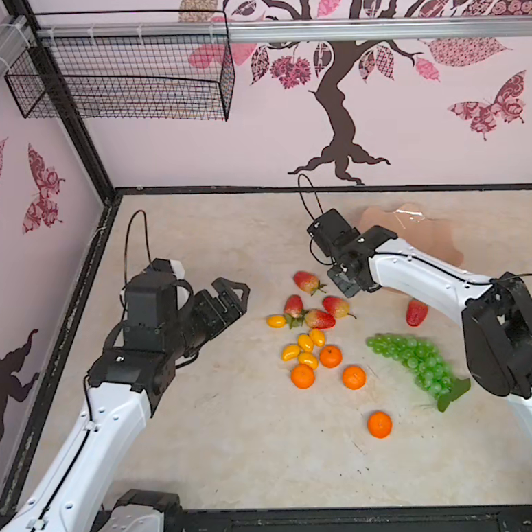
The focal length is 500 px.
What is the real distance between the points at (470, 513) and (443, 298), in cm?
40.6
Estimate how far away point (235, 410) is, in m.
0.898
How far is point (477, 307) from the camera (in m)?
0.583
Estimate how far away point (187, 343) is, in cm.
68.6
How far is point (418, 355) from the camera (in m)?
0.914
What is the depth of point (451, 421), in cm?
88.0
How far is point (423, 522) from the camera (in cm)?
78.8
